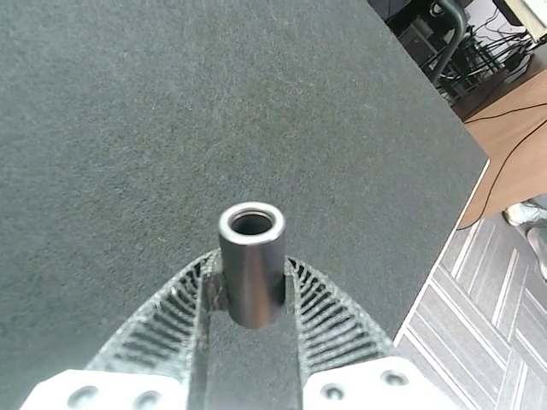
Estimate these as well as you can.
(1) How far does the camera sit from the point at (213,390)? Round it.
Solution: Roughly 7 inches
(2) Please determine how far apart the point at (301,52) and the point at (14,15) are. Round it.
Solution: Roughly 7 inches
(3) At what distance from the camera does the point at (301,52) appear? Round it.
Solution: Roughly 11 inches
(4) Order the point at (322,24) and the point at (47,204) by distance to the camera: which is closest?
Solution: The point at (47,204)
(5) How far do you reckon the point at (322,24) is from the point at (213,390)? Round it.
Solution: Roughly 11 inches
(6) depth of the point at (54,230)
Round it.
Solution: Roughly 6 inches
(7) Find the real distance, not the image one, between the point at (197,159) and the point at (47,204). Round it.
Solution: Roughly 3 inches
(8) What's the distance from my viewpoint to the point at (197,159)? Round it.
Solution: Roughly 8 inches
